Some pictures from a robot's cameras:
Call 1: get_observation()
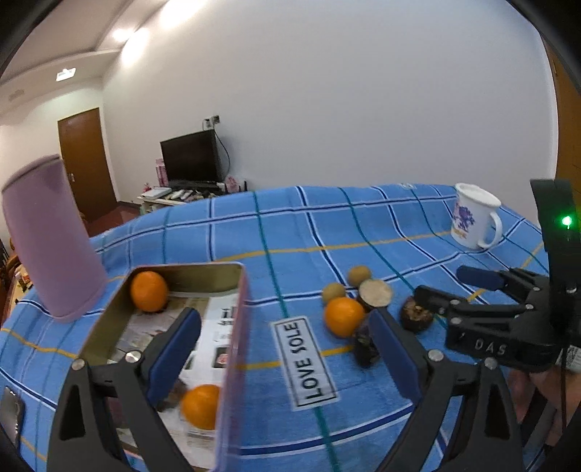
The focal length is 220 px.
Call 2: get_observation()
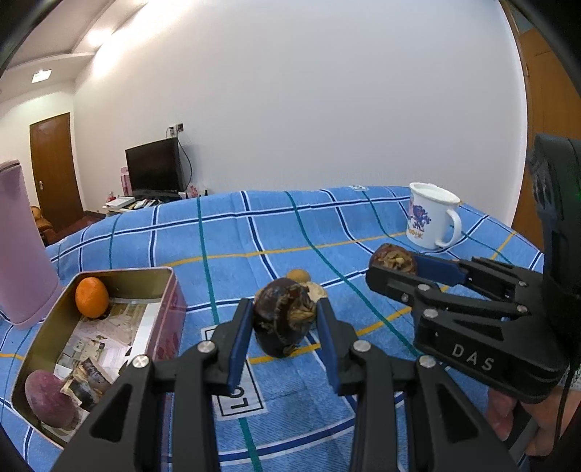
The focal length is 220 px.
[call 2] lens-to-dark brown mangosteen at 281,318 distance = 10.7 cm
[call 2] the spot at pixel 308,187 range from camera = 135.6 cm
